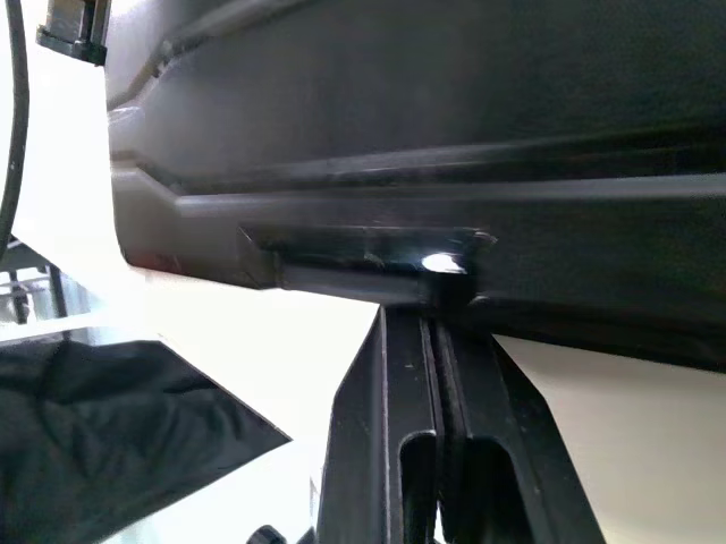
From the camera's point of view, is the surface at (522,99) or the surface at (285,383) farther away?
The surface at (285,383)
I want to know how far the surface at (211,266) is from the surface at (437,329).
About 5.6 cm
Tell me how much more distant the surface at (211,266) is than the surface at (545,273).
About 3.8 cm
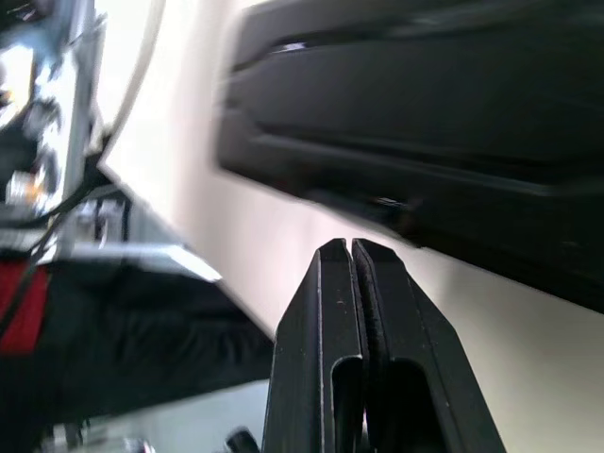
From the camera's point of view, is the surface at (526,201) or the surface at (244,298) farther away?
The surface at (244,298)
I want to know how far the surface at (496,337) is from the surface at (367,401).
About 5.1 cm
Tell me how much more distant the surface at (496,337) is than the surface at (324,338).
About 3.4 cm
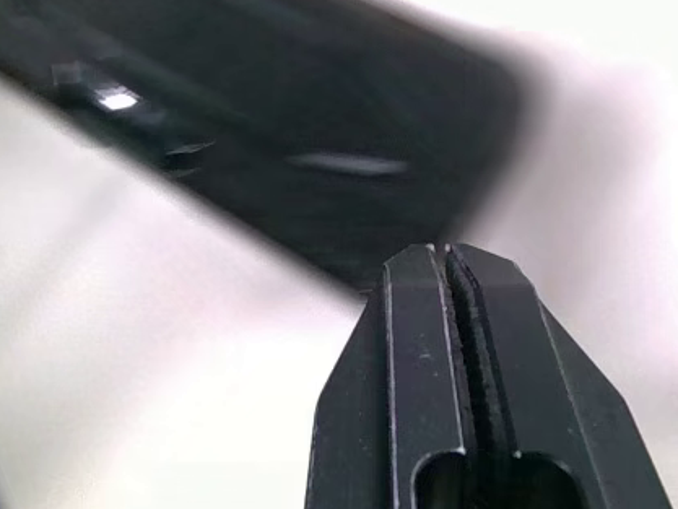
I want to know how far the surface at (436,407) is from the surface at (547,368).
About 1.3 cm
